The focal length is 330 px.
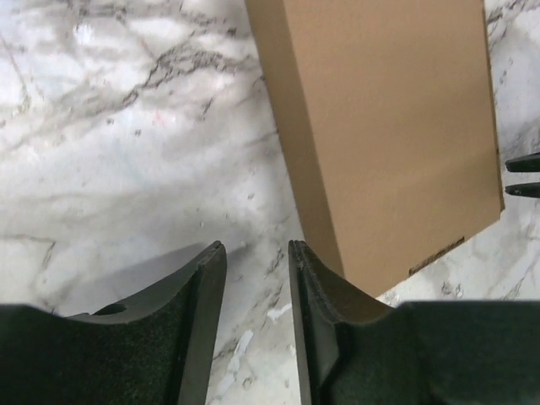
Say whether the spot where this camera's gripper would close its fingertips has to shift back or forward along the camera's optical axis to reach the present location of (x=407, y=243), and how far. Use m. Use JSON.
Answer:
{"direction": "forward", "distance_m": 0.021}

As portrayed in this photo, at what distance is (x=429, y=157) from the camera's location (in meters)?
0.17

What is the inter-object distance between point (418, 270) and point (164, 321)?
147 mm

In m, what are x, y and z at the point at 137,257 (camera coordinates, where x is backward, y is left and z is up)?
(-0.141, 0.058, -0.022)

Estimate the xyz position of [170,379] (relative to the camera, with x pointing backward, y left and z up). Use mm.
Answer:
(-72, 22, -38)

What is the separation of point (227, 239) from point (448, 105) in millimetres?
137

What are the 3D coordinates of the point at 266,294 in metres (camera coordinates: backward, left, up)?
(-0.173, 0.004, -0.046)

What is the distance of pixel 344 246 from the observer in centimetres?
15.1

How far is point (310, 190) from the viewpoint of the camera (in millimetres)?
155

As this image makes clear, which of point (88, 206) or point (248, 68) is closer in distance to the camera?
point (88, 206)

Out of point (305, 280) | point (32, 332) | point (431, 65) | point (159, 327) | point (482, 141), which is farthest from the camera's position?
point (482, 141)

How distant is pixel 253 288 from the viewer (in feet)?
0.56

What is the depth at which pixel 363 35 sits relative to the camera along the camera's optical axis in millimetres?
145

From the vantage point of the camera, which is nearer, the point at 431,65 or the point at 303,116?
the point at 303,116

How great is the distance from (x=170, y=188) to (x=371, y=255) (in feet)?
0.32

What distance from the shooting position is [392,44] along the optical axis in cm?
15.3

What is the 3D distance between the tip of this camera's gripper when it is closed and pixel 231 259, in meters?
0.02

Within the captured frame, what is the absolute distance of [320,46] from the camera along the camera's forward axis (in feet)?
0.45

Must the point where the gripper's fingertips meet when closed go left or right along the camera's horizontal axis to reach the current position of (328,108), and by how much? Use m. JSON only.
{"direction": "right", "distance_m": 0.031}

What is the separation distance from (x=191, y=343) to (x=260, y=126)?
0.349 ft

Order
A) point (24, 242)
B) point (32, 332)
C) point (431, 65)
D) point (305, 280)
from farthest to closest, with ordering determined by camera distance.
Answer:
point (431, 65) > point (24, 242) > point (305, 280) > point (32, 332)

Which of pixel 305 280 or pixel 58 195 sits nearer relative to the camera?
pixel 305 280

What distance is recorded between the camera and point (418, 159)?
168 mm

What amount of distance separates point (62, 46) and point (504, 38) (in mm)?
295

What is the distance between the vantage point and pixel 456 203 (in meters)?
0.19

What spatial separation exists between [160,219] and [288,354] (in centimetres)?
10.4

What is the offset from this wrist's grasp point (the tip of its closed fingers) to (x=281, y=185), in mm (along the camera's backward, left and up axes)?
(-21, -11, 30)
